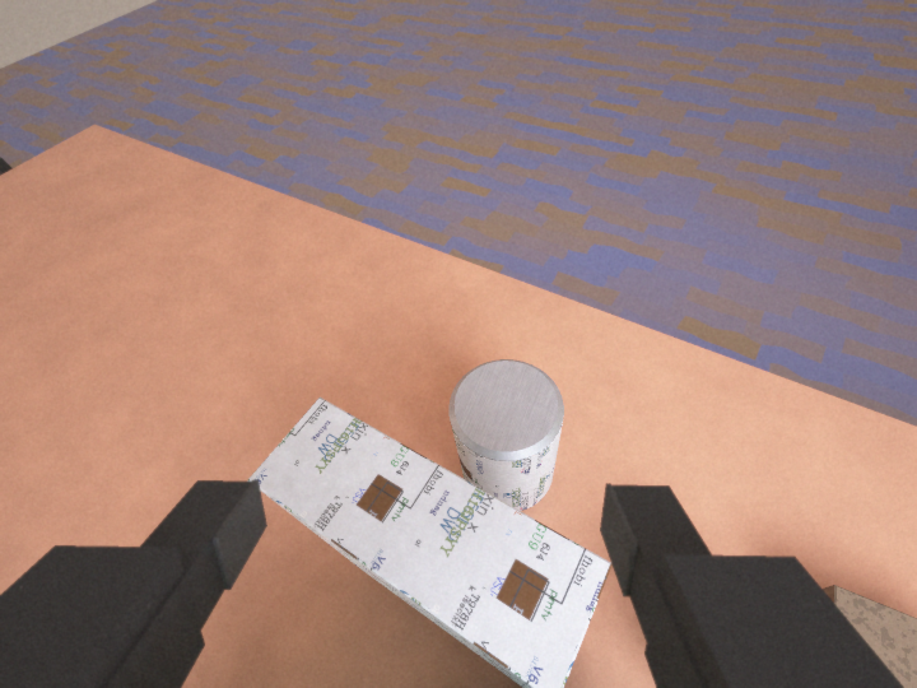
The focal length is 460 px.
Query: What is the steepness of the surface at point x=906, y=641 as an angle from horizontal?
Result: about 0°
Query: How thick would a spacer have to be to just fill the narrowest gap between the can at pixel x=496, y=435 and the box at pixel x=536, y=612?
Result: about 4.0 centimeters
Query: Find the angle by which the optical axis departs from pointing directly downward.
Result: about 37°
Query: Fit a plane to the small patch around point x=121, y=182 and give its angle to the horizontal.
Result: about 0°
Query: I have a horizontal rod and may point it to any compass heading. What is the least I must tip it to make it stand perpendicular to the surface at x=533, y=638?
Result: about 90°
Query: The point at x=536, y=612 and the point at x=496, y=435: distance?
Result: about 13.1 centimeters
